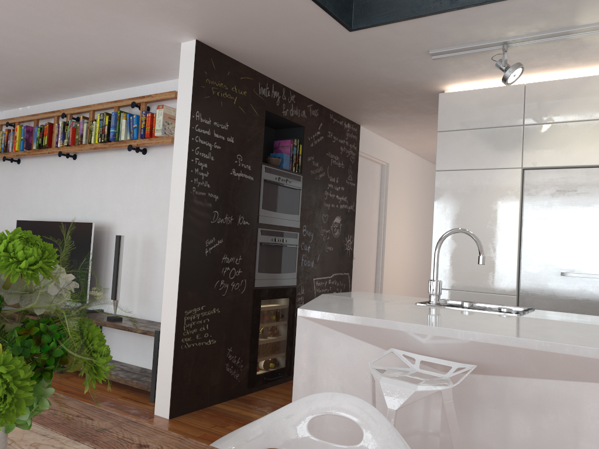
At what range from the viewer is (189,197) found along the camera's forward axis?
3.45 m

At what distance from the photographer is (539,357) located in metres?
1.85

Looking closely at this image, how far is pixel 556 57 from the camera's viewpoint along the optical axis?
11.2ft

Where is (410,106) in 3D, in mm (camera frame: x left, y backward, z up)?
(-1007, -4713, 1076)

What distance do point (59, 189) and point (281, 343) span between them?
2708 mm

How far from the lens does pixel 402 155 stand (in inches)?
257

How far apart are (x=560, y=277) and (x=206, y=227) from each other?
2.45 metres

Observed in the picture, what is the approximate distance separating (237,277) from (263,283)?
32 cm

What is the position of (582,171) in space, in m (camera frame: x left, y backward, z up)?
(-1.92, -3.52, 0.36)

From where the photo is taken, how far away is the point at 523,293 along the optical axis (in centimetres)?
366

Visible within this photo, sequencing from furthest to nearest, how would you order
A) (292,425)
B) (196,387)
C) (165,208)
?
1. (165,208)
2. (196,387)
3. (292,425)

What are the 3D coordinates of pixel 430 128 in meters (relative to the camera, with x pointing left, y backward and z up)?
(-1.39, -5.50, 1.01)

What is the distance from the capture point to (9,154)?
542cm

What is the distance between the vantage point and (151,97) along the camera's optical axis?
4.27 meters

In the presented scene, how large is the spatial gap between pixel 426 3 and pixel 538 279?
2.02m

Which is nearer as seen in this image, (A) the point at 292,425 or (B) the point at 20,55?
(A) the point at 292,425

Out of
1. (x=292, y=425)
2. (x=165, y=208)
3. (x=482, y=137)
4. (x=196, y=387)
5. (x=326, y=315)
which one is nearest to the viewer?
(x=292, y=425)

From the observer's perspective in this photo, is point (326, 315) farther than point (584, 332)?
Yes

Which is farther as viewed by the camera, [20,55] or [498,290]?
[20,55]

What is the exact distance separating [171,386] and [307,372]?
1.37 m

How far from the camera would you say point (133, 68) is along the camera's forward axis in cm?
414

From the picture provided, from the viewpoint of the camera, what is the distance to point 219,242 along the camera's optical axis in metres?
3.70

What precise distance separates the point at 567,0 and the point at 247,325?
295cm
